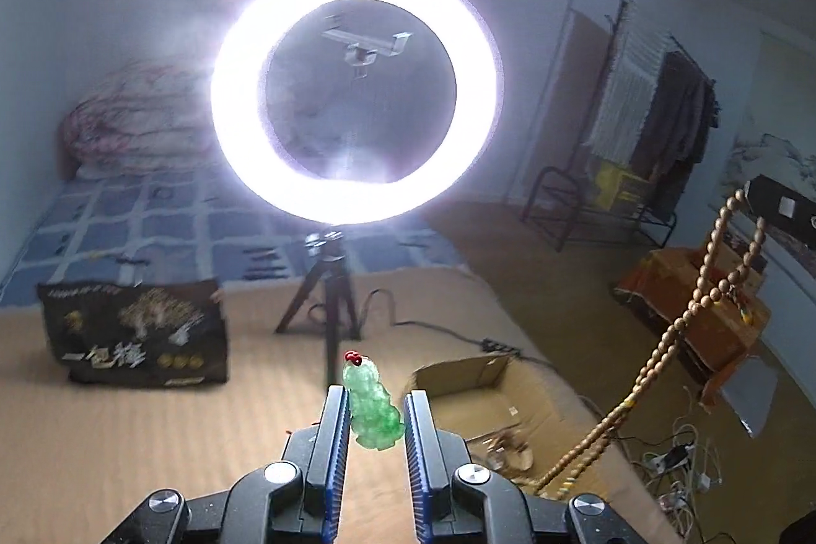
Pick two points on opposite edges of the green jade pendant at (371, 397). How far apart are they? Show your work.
Actual size ≈ 3.2 cm
Edges: (362, 355), (382, 450)
Apparent size = sqrt((382 - 362)^2 + (450 - 355)^2) = 97 px
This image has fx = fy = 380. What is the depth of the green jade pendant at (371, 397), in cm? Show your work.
Distance from the camera = focal length * actual size / apparent size = 380 * 3.2 / 97 = 12.5 cm
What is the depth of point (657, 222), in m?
2.24
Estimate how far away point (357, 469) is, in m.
0.39
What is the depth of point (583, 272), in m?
1.70
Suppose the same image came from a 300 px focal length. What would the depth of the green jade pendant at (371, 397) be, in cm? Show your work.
Distance from the camera = focal length * actual size / apparent size = 300 * 3.2 / 97 = 9.9 cm
